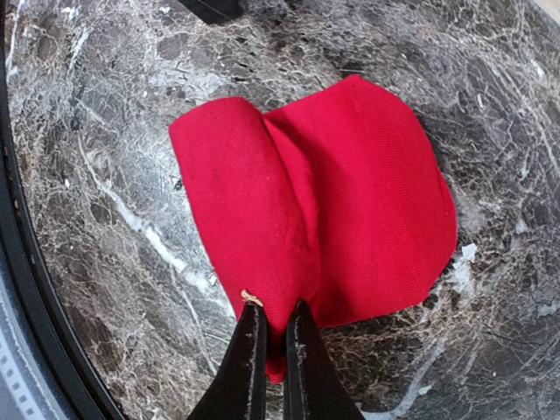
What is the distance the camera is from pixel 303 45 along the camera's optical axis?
0.355 feet

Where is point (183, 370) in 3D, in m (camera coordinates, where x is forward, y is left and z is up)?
(0.112, 0.037, -0.068)

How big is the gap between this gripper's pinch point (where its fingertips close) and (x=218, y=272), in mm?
21

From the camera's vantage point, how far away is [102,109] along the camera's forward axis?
130 millimetres

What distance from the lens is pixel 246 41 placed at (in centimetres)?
11.4

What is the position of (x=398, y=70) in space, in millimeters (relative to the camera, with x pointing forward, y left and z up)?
(99, -49, 53)

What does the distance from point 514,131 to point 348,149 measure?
7.0 centimetres

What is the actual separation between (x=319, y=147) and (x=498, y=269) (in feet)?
0.260

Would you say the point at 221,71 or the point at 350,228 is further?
the point at 221,71

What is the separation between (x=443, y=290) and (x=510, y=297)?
0.030m

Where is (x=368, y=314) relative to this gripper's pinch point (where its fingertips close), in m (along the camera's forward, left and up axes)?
(0.010, -0.031, -0.004)

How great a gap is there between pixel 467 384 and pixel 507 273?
45 mm

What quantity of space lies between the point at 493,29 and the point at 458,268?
0.104 metres

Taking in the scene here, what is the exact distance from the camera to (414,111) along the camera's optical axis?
9.7cm

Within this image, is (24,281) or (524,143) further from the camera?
(24,281)

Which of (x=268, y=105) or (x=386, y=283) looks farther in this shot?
(x=268, y=105)

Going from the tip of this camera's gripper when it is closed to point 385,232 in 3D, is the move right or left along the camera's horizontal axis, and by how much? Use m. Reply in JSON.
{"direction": "right", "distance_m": 0.034}

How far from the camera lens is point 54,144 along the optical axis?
139mm

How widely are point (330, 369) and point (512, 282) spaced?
85 mm

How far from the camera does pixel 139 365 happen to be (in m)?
0.117

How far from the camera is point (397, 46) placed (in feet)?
0.326

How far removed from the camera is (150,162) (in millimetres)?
121

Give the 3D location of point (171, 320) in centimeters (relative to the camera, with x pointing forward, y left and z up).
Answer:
(11.4, 4.1, -4.6)

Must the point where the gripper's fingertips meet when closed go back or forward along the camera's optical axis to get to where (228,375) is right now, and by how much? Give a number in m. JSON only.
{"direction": "back", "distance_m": 0.029}

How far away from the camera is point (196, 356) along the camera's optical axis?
111 mm
